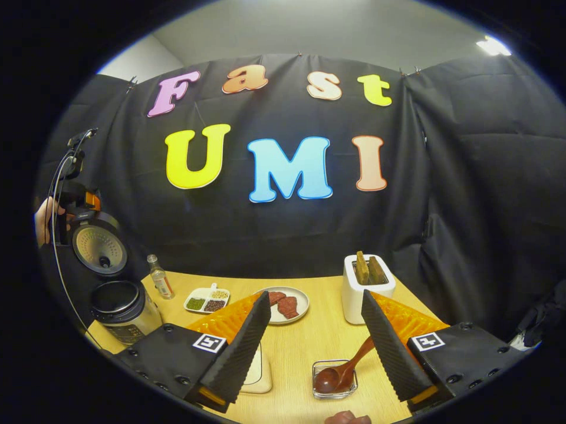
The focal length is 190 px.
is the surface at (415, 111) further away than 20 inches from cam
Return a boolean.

true

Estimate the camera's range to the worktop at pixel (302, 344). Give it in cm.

36.4 centimetres

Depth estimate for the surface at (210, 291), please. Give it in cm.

62.4 centimetres

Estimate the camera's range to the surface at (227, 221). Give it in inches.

31.8 inches

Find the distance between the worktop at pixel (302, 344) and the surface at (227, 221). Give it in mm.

617 millimetres

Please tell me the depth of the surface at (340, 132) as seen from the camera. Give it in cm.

79.8 centimetres

